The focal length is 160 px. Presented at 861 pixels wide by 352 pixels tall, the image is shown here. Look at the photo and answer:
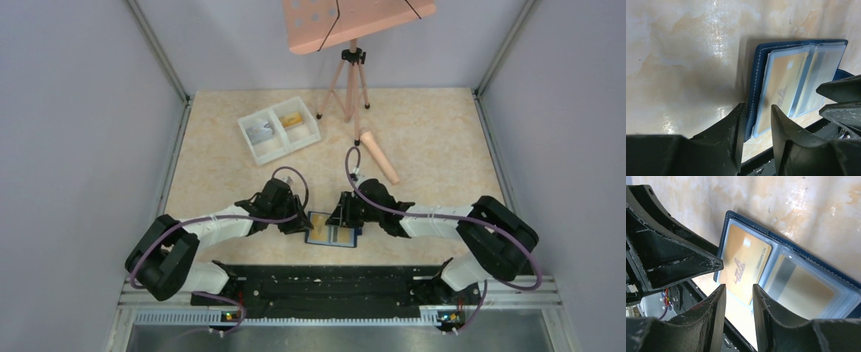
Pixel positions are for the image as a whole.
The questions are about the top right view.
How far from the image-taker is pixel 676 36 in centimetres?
9.9

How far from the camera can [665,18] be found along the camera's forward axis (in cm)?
9.1

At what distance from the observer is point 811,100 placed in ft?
0.689

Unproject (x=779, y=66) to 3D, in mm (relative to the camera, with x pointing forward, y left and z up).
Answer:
(140, -33, 20)

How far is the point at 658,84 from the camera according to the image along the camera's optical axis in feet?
0.350

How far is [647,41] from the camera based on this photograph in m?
0.092

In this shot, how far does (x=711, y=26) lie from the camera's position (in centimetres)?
10.6

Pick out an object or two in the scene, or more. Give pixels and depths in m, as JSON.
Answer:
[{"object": "yellow credit card", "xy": [784, 84], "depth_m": 0.158}]

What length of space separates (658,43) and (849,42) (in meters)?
0.233

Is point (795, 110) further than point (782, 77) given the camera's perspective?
Yes

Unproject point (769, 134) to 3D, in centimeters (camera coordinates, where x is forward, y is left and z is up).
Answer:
(21.4, -3.6, -6.3)

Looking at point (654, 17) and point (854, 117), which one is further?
point (854, 117)

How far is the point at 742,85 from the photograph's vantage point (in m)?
0.145

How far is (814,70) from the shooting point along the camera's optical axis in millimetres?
178

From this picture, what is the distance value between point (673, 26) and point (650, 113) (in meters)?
0.061

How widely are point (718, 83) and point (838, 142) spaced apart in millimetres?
108

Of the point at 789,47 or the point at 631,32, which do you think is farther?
the point at 789,47

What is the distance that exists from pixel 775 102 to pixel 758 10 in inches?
3.52
